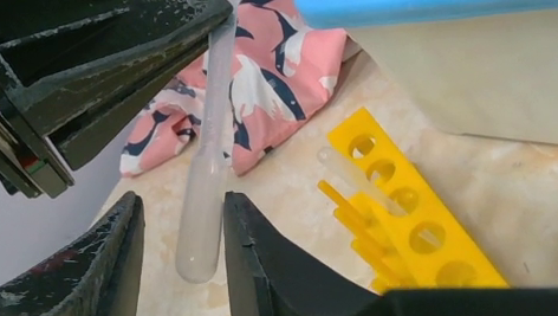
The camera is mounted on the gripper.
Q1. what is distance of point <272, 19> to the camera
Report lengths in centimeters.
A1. 63.9 cm.

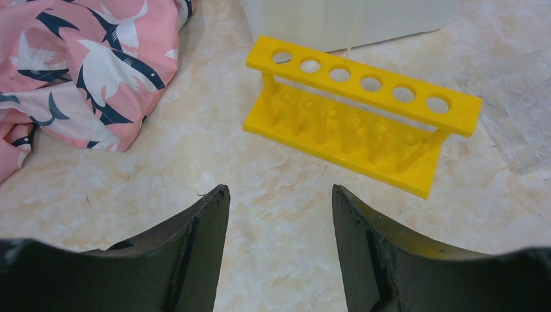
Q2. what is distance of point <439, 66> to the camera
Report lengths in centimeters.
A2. 38.0 cm.

